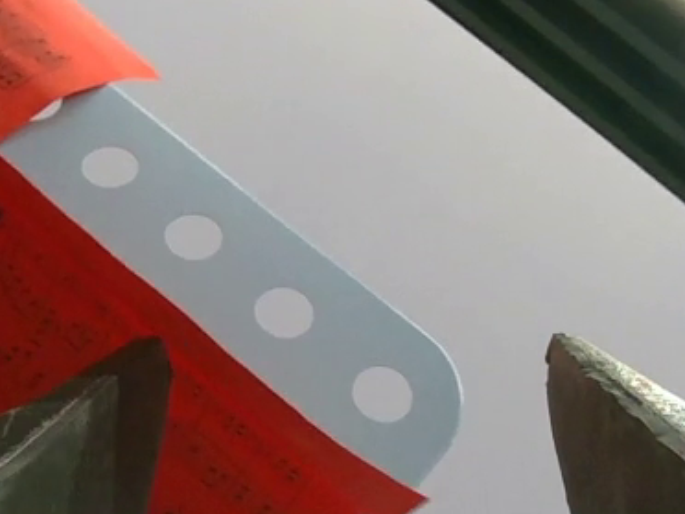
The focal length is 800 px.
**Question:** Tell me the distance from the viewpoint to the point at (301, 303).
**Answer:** about 27.6 cm

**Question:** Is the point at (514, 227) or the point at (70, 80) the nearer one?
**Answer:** the point at (70, 80)

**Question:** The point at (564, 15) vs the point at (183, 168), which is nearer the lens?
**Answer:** the point at (183, 168)

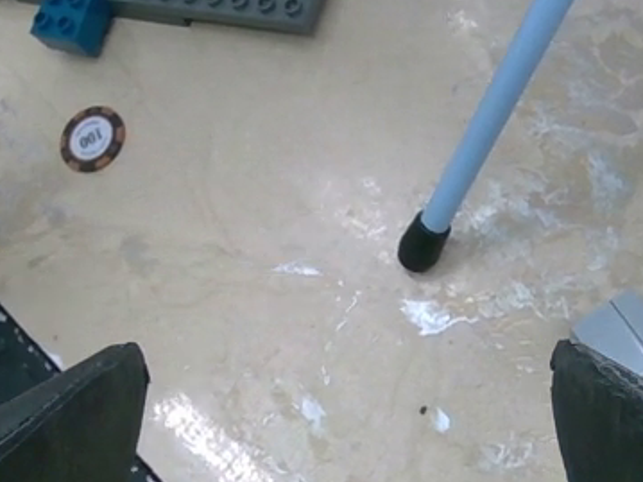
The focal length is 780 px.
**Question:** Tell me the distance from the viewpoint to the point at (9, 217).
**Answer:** about 44.5 cm

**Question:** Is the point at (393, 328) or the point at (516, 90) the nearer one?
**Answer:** the point at (516, 90)

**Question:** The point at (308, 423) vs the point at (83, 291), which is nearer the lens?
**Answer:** the point at (308, 423)

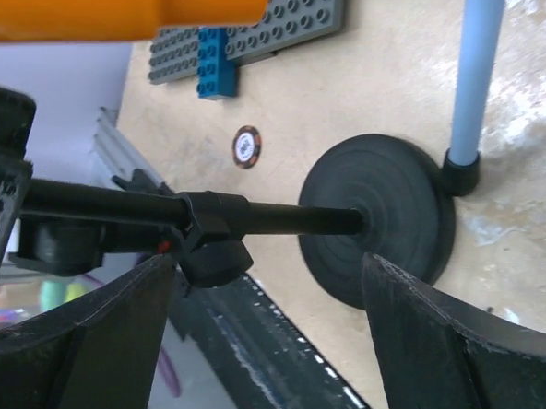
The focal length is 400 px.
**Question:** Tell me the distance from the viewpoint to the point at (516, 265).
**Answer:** about 20.3 cm

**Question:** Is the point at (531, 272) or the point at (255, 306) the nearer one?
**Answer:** the point at (531, 272)

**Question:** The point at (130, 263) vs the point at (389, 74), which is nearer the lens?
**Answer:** the point at (389, 74)

